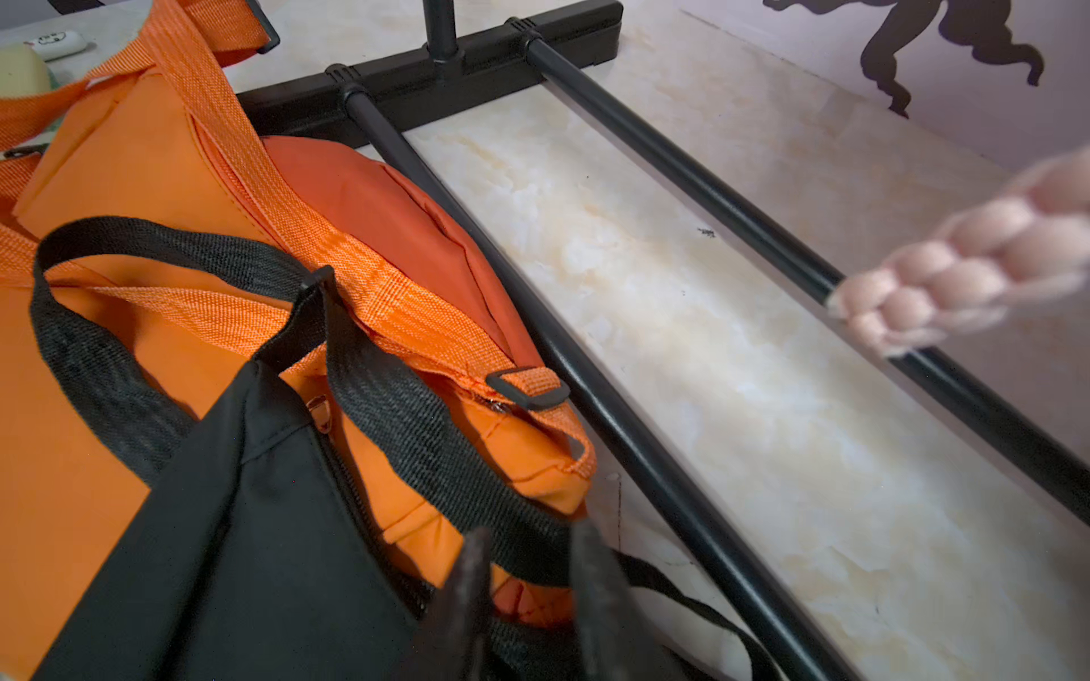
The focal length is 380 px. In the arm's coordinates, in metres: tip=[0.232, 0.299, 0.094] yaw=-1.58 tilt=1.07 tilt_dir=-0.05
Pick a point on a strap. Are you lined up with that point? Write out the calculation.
Strap: pixel (380, 391)
Going straight down, the gripper lands at: (514, 573)
Error right in the picture ≈ -0.048 m
Error up in the picture ≈ 0.041 m
Picture right, in the arm's axes = (cos(yaw), sin(yaw)) = (cos(-1.58), sin(-1.58)) = (-0.009, -1.000)
Picture up, in the arm's axes = (-sin(yaw), cos(yaw)) = (1.000, -0.009)
Move = error right × picture right + error up × picture up = -0.048 × (-0.009, -1.000) + 0.041 × (1.000, -0.009) = (0.041, 0.048) m
New position = tip + move = (0.232, 0.299) + (0.041, 0.048) = (0.273, 0.347) m
Distance to move = √(0.041² + 0.048²) = 0.063 m
Lined up (within 0.02 m)? 0.063 ≥ 0.02, so no
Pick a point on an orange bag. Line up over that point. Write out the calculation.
Orange bag: pixel (156, 152)
Going straight down, the gripper lands at: (514, 573)
Error right in the picture ≈ -0.182 m
Error up in the picture ≈ 0.154 m
Picture right, in the arm's axes = (cos(yaw), sin(yaw)) = (cos(-1.58), sin(-1.58)) = (-0.009, -1.000)
Picture up, in the arm's axes = (-sin(yaw), cos(yaw)) = (1.000, -0.009)
Move = error right × picture right + error up × picture up = -0.182 × (-0.009, -1.000) + 0.154 × (1.000, -0.009) = (0.156, 0.181) m
New position = tip + move = (0.232, 0.299) + (0.156, 0.181) = (0.388, 0.480) m
Distance to move = √(0.156² + 0.181²) = 0.239 m
Already lined up (within 0.02 m)? 0.239 ≥ 0.02, so no
